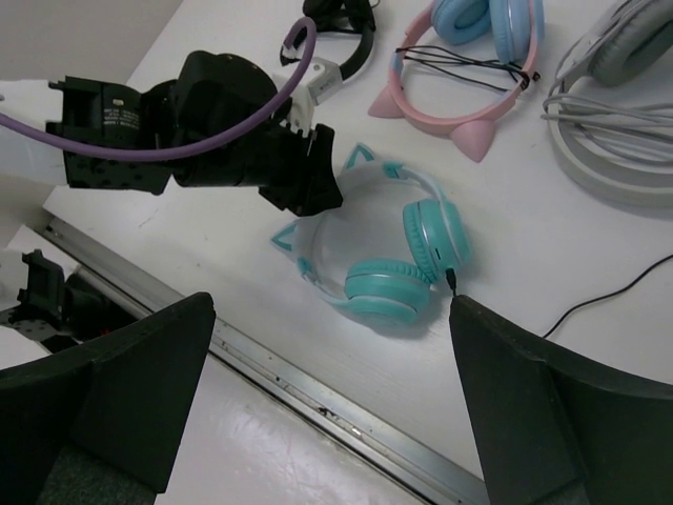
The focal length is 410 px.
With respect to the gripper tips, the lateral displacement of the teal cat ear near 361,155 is 0.023 meters to the right.
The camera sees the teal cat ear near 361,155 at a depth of 0.516 meters.
